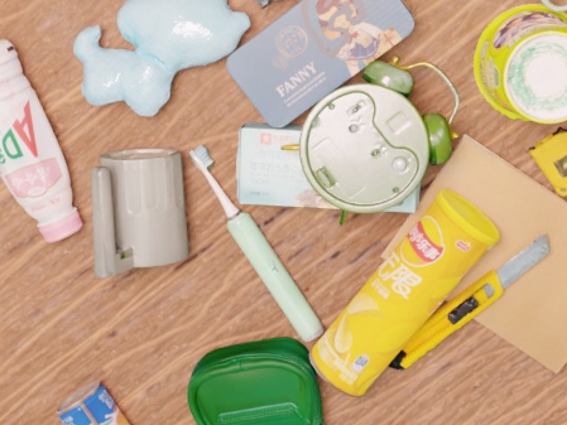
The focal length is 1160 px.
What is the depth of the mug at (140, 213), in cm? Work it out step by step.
Edges: (140, 149), (140, 268)
Physical size across the line of sight ≈ 11.3 cm
Size in the image = 268 − 149 = 119 px
Depth = focal length × physical size / size in the image = 1160 × 11.3 / 119 = 110.2 cm
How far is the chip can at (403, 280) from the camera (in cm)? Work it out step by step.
Edges: (478, 208), (325, 381)
Physical size across the line of sight ≈ 22.2 cm
Size in the image = √((478 − 325)² + (381 − 208)²) = 231 px
Depth = focal length × physical size / size in the image = 1160 × 22.2 / 231 = 111.5 cm
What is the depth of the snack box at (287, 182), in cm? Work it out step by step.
Edges: (235, 176), (417, 185)
Physical size across the line of sight ≈ 17.5 cm
Size in the image = √((417 − 235)² + (185 − 176)²) = 182 px
Depth = focal length × physical size / size in the image = 1160 × 17.5 / 182 = 111.5 cm
